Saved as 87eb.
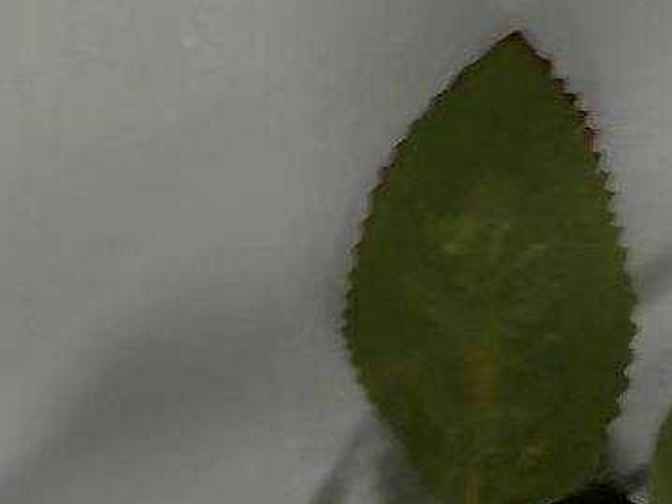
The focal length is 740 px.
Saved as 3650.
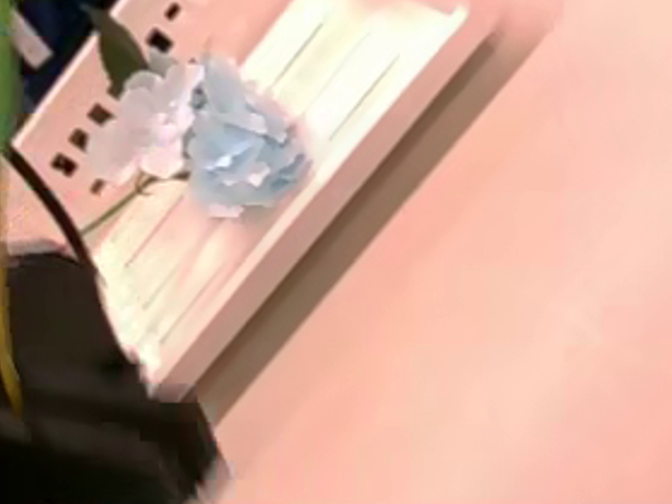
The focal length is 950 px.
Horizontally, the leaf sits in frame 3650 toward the left.
